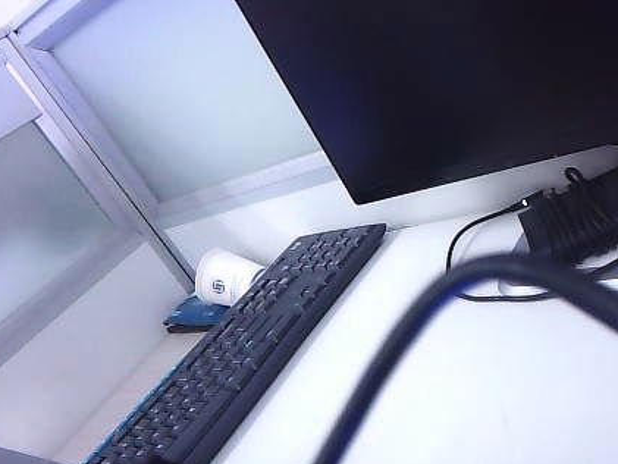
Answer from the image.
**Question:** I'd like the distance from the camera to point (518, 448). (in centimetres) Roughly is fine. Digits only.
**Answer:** 37

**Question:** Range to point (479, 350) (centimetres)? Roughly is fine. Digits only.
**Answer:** 46

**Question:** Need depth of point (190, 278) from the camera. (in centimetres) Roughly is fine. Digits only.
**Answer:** 100

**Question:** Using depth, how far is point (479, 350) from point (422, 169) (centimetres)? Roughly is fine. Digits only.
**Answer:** 15

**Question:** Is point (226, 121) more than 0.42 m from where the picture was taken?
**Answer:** Yes

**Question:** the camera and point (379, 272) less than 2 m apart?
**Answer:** Yes

